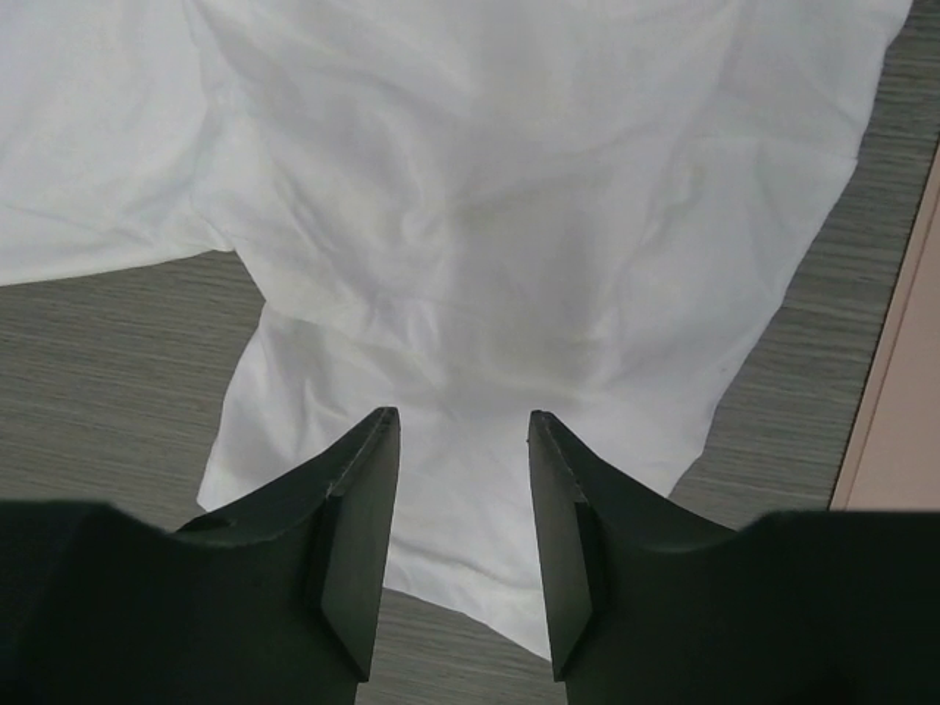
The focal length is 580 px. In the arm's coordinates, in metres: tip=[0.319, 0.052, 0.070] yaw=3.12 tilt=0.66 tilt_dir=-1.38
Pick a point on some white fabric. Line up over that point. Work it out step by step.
White fabric: pixel (497, 209)
Spot straight below the gripper: (489, 367)
Offset right in the image ≈ 0.003 m
Offset up in the image ≈ 0.054 m
Image right, in the arm's axes = (cos(yaw), sin(yaw)) = (cos(3.12), sin(3.12)) = (-1.000, 0.022)
Image up, in the arm's axes = (-sin(yaw), cos(yaw)) = (-0.022, -1.000)
Move = offset right · image right + offset up · image up = 0.003 · (-1.000, 0.022) + 0.054 · (-0.022, -1.000) = (-0.004, -0.054) m
Goal = tip + move = (0.319, 0.052) + (-0.004, -0.054) = (0.315, -0.002) m
Distance to move = √((-0.004)² + (-0.054)²) = 0.054 m
Already lined up (within 0.02 m)? 0.054 ≥ 0.02, so no
